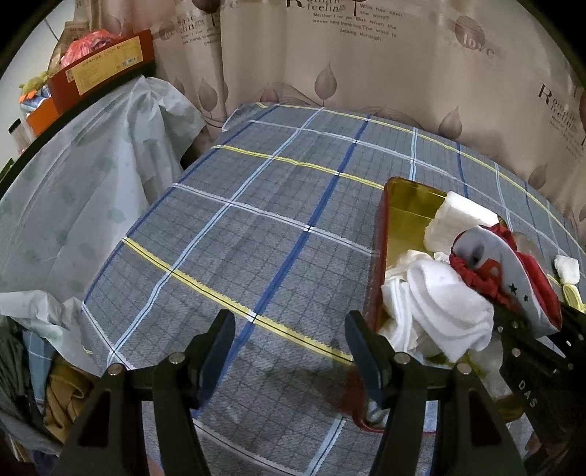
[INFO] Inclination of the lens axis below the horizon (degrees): 53 deg
